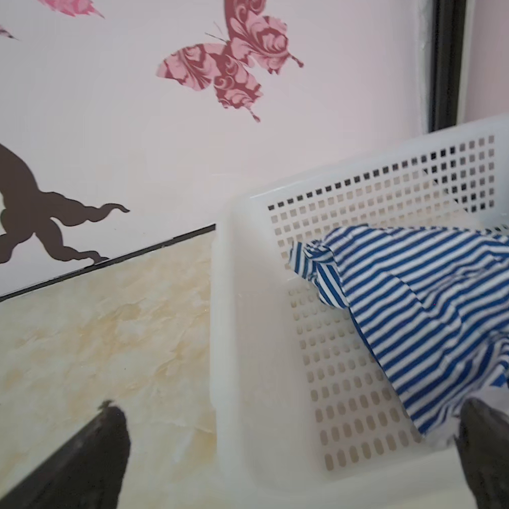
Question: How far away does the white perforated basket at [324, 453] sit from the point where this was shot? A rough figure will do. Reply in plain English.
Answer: It's about 26cm away.

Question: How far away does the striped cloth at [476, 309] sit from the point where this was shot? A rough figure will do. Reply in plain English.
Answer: It's about 28cm away.

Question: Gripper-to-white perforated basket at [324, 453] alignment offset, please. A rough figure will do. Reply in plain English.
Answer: Jog 3cm right and 17cm down.

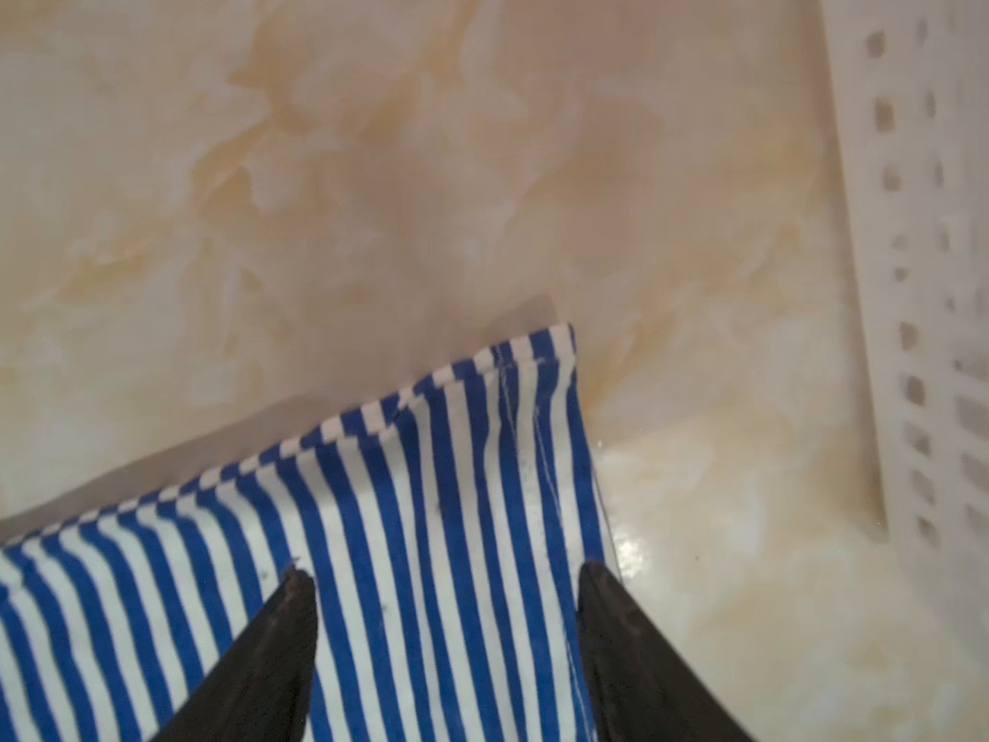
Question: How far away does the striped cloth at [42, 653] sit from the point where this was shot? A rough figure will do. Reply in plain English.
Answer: It's about 12cm away.

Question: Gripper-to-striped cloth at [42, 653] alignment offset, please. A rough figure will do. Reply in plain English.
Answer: Jog 10cm left and 3cm down.

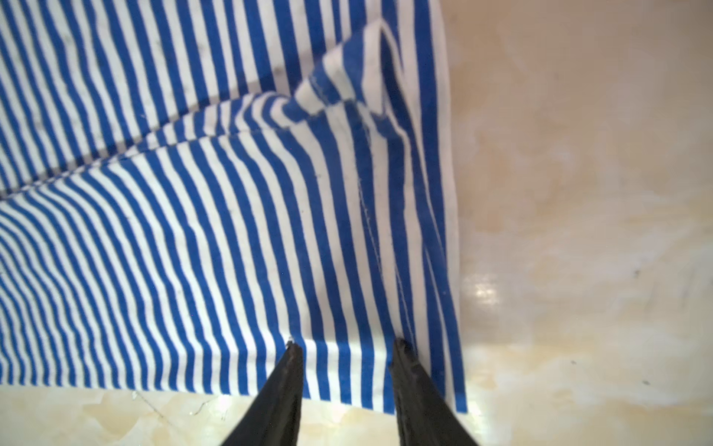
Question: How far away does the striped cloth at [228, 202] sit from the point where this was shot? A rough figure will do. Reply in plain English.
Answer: It's about 10cm away.

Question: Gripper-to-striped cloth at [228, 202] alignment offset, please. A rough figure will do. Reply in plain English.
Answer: Jog 5cm left and 5cm up.

